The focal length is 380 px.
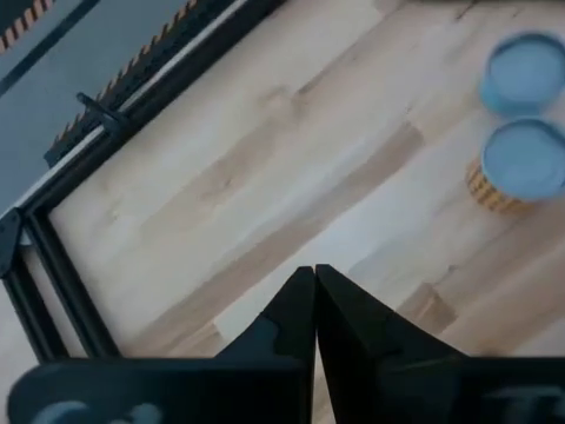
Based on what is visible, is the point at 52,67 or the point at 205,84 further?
the point at 52,67

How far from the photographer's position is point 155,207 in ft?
1.377

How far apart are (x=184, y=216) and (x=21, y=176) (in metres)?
1.673

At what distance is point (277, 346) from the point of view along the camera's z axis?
6.1cm

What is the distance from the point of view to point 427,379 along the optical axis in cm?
4.2

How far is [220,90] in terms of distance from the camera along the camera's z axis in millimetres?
426

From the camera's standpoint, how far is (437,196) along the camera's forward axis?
34.6 centimetres

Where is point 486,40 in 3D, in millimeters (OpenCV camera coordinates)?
(192, -161, 360)

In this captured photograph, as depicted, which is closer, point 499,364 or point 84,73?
point 499,364

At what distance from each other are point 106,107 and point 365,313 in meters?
0.436

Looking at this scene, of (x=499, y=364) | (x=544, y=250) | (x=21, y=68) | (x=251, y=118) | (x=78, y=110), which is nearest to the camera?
(x=499, y=364)

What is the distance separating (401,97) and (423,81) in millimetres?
24

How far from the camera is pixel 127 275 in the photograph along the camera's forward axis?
414 mm

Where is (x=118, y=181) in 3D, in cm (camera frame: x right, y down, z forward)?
(-19.1, -3.5, 43.9)

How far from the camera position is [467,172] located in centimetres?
34.2

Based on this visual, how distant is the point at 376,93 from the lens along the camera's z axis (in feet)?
1.243

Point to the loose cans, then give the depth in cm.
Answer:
[530,159], 28.3 cm

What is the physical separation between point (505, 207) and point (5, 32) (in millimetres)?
2356
